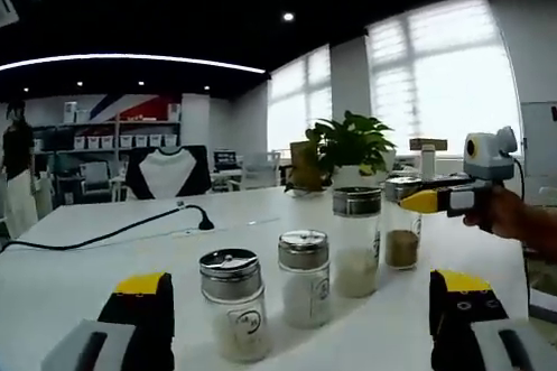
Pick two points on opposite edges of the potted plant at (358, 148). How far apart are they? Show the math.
Actual span ~ 31.2 cm
Opposite edges: (317, 162), (386, 139)
Span in the image = sqrt((386 - 317)**2 + (162 - 139)**2) = 73 px
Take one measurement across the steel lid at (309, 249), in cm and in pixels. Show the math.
Actual span ~ 4.0 cm
Opposite edges: (279, 249), (327, 249)
Span in the image = 327 - 279 = 48 px
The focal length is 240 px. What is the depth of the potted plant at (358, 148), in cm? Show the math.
Depth = focal length * actual span / span in the image = 240 * 31.2 / 73 = 102.6 cm
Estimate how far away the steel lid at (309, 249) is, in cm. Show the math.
Depth = focal length * actual span / span in the image = 240 * 4.0 / 48 = 20.0 cm
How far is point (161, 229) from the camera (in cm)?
48.8
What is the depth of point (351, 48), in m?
2.820
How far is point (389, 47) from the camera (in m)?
2.417
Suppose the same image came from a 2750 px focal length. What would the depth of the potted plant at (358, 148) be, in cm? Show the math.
Depth = focal length * actual span / span in the image = 2750 * 31.2 / 73 = 1175.3 cm
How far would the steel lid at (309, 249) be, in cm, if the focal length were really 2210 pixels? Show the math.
Depth = focal length * actual span / span in the image = 2210 * 4.0 / 48 = 184.2 cm
